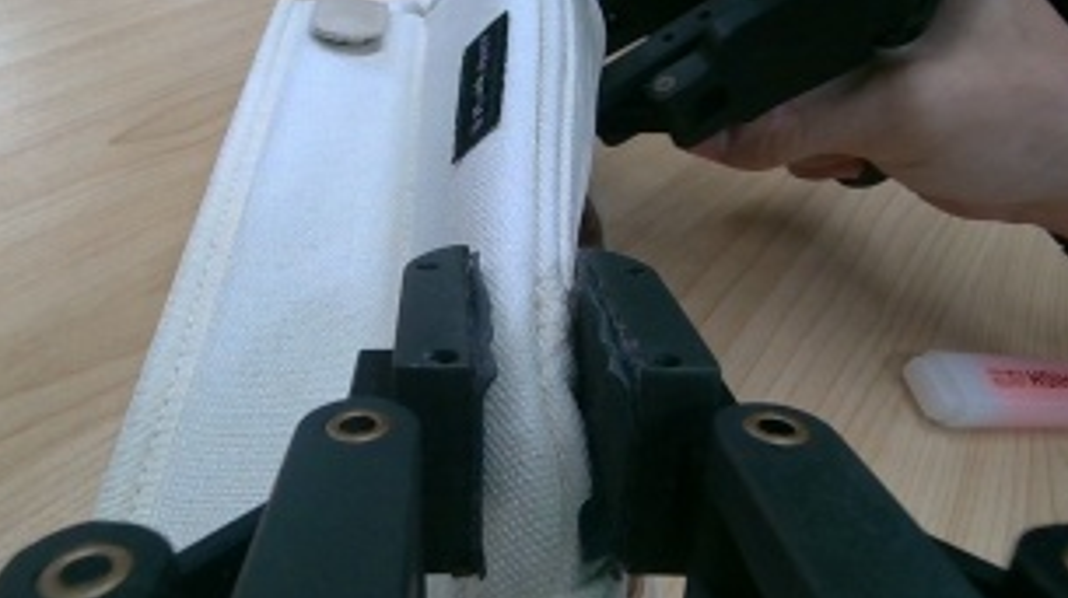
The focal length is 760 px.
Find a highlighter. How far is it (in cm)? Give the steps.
Location: (978, 389)
Edge pixels: (1057, 429), (1060, 363)
Span in pixels = √((1060 − 1057)² + (429 − 363)²) = 66 px
Real span ≈ 2.2 cm
Depth = focal length × real span / span in pixels = 760 × 2.2 / 66 = 25.3 cm
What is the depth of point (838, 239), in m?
0.284
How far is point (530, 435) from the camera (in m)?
0.099
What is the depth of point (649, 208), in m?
0.268
